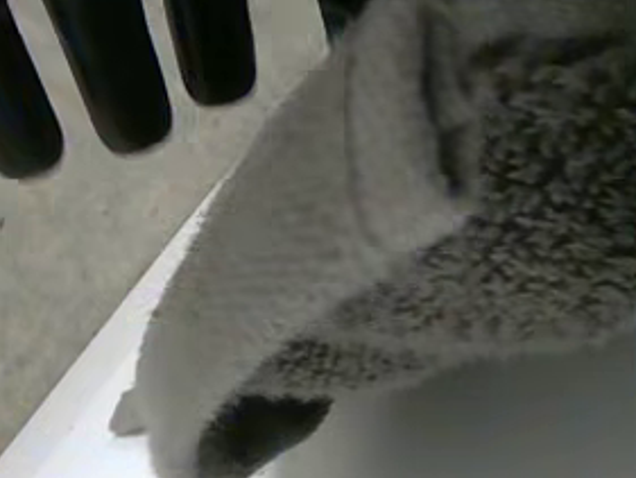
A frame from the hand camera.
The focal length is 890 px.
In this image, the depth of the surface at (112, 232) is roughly 65.8 cm.
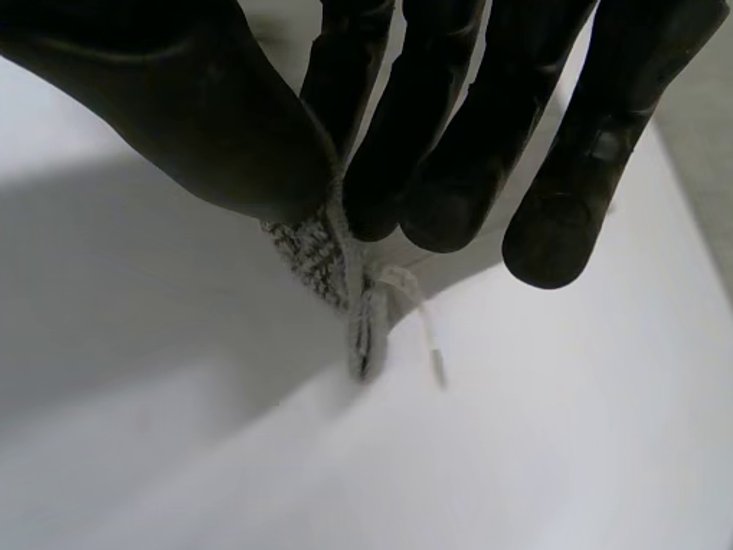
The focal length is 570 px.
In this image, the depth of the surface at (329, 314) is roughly 24.2 cm.
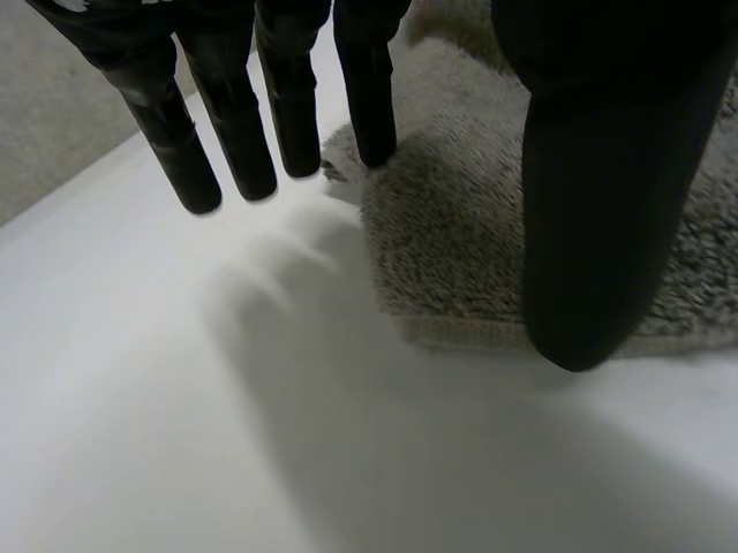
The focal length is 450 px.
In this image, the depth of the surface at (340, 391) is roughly 22.9 cm.
